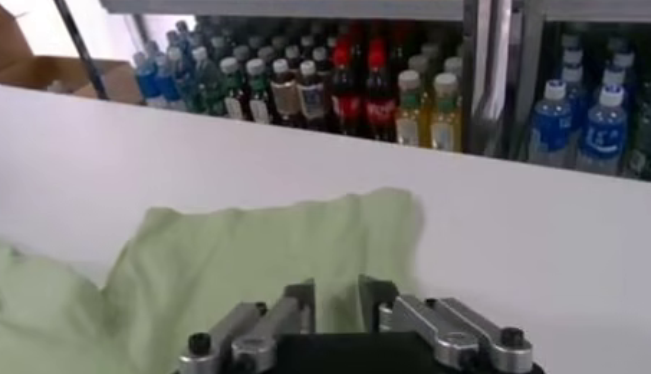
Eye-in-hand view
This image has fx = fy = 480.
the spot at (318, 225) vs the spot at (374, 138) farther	The spot at (374, 138)
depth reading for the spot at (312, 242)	11in
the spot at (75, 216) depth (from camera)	13in
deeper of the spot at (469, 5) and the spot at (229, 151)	The spot at (469, 5)
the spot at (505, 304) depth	9in
